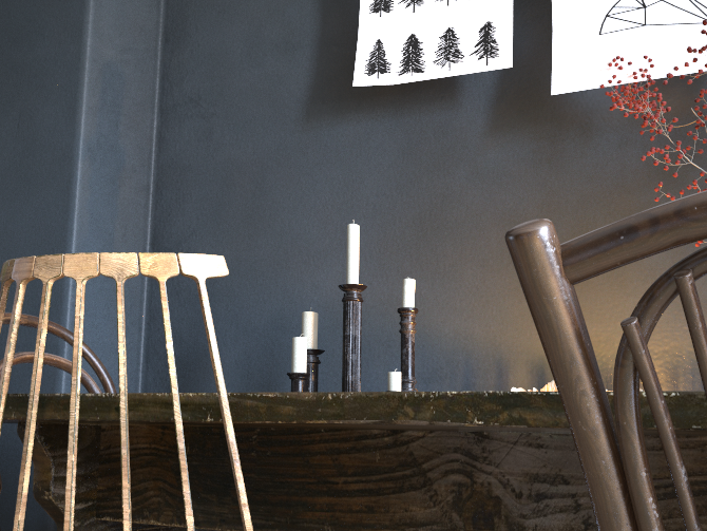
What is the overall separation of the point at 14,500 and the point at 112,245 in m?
0.71

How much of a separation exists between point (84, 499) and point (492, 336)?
110 centimetres

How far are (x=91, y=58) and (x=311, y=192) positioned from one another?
71cm

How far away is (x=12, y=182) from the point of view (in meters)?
2.53

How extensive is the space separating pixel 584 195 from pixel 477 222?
0.25m

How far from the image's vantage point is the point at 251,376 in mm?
2414

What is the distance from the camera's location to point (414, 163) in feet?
7.56

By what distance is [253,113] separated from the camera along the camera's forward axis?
8.39ft

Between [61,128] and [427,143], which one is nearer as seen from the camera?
[427,143]

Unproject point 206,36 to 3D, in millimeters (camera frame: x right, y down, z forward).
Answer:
(-428, -667, 2691)

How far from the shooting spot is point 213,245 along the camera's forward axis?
2545 millimetres

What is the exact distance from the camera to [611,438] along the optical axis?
0.56 metres

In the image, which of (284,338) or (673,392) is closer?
(673,392)

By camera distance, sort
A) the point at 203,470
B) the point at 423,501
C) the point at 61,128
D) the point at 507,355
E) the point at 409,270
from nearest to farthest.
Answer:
the point at 423,501 < the point at 203,470 < the point at 507,355 < the point at 409,270 < the point at 61,128

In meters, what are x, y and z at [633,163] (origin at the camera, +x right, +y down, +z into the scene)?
(0.60, -0.22, 2.06)

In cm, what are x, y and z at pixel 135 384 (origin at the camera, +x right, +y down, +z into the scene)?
(-60, 33, 256)

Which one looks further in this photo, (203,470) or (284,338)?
(284,338)

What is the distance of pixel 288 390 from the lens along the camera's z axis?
2.36 meters

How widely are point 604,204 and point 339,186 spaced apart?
2.18 ft

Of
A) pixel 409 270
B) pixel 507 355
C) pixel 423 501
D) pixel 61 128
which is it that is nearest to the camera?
pixel 423 501

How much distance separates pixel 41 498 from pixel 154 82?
1.73m

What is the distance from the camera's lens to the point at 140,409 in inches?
38.7

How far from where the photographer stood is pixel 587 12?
2064 mm
